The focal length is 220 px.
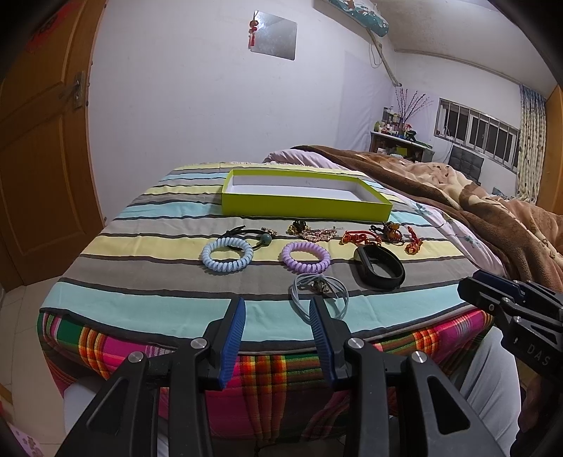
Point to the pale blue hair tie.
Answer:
[318,290]

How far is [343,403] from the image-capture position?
0.426 ft

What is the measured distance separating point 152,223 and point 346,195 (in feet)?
1.202

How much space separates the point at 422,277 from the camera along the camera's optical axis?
0.222 m

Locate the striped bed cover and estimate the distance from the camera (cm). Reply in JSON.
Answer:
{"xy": [141, 299], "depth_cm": 16.0}

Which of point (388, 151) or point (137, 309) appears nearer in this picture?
point (137, 309)

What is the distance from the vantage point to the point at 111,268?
0.188 m

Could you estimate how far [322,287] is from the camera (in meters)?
0.195

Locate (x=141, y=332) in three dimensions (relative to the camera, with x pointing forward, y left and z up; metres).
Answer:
(0.131, 0.106, -0.067)

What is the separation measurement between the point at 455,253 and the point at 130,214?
54.9 centimetres

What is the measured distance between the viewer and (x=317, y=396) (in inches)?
5.06

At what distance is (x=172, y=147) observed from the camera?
114.3 centimetres

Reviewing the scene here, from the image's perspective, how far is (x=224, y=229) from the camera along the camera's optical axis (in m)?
0.276

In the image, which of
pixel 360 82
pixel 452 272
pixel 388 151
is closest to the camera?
pixel 452 272

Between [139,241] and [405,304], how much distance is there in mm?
313

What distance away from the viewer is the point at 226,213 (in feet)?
1.011

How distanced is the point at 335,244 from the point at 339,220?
0.075 meters

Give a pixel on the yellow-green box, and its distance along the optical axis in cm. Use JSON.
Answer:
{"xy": [306, 202], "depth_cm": 31.0}

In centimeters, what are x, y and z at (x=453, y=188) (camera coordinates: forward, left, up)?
(72.7, -79.4, 26.3)
